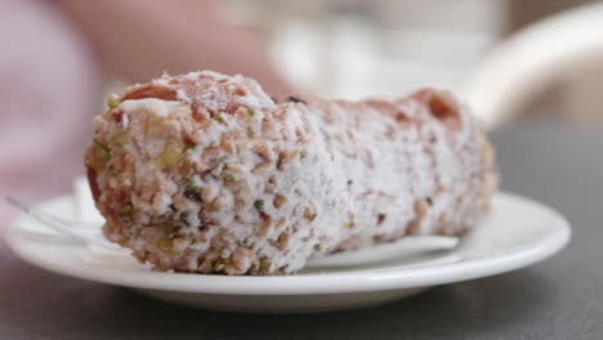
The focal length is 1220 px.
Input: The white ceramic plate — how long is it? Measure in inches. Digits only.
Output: 6.7
